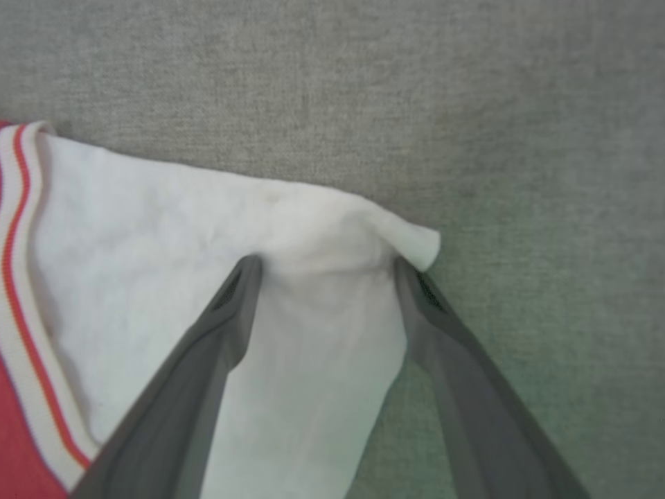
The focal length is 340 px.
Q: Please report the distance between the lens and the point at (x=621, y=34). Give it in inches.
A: About 3.3 inches
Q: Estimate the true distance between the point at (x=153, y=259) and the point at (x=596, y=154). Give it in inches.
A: About 5.1 inches
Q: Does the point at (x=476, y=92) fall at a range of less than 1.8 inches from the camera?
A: No
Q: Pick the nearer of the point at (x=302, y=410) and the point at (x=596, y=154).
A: The point at (x=596, y=154)
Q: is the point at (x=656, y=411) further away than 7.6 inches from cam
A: No
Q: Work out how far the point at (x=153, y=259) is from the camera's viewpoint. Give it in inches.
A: About 4.1 inches
